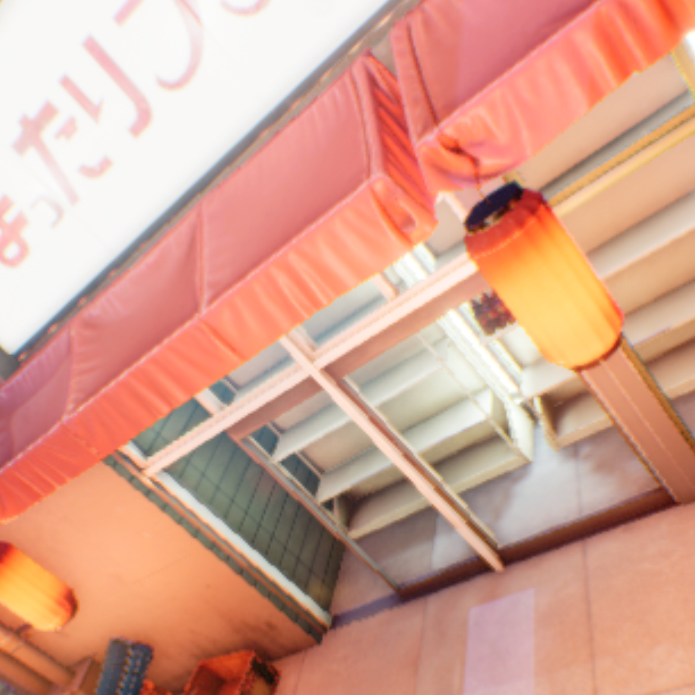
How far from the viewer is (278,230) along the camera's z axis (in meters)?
3.83

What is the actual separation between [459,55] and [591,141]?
2.78m

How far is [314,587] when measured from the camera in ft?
23.6

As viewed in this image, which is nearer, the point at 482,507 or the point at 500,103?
the point at 500,103

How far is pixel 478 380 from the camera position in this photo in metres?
7.12

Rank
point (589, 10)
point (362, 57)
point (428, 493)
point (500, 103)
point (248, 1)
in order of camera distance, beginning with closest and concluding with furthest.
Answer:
point (589, 10)
point (500, 103)
point (362, 57)
point (248, 1)
point (428, 493)

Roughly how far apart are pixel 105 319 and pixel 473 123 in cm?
280

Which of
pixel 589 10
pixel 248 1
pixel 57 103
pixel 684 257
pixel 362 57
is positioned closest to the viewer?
pixel 589 10

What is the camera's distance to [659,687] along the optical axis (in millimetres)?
4260

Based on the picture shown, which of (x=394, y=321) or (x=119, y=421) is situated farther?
(x=394, y=321)

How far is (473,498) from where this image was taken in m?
7.01

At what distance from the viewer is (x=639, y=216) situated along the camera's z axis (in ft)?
19.8

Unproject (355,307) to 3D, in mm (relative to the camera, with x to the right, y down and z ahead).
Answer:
(69, -320, 6941)

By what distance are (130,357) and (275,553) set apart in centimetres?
331

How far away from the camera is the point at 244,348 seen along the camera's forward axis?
152 inches

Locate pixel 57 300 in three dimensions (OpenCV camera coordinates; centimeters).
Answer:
(-216, -31, 545)

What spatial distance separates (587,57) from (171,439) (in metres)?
4.97

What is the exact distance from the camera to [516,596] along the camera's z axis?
5.63 m

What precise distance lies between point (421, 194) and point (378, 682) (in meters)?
4.30

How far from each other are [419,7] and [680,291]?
3.66 meters

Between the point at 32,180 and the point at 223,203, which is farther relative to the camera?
the point at 32,180

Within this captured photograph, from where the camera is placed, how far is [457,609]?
19.5 feet

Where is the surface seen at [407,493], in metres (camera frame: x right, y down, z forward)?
(0.64, 1.61, 7.66)
